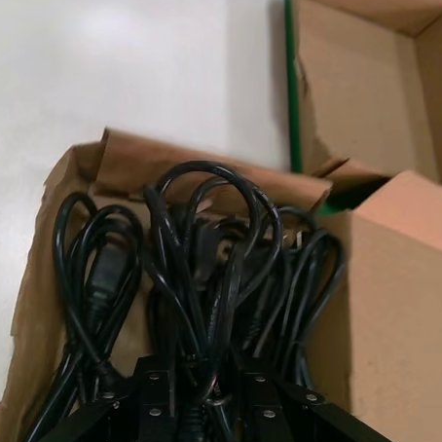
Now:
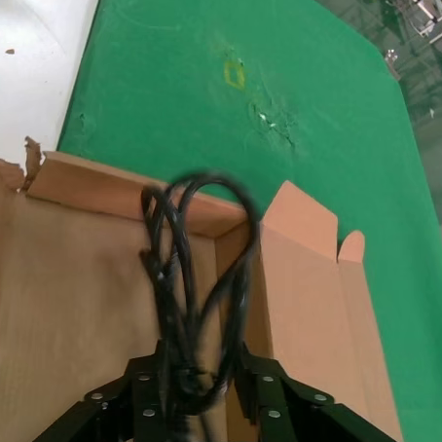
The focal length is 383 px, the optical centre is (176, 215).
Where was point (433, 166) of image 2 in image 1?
out of view
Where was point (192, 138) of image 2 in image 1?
out of view
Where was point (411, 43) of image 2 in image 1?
out of view
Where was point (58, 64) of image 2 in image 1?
out of view
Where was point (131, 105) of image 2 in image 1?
out of view
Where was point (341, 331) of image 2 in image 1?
out of view
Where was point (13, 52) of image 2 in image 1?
out of view
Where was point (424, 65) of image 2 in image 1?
out of view
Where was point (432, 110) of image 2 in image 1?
out of view
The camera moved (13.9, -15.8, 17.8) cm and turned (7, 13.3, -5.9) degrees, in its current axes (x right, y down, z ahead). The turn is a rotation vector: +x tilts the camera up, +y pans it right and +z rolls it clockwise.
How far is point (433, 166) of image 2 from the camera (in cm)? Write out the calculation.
In image 1: out of view, so can't triangulate
Depth ≈ 283.9 cm
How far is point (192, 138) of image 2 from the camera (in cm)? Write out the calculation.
In image 1: out of view, so can't triangulate
Depth ≈ 38.7 cm
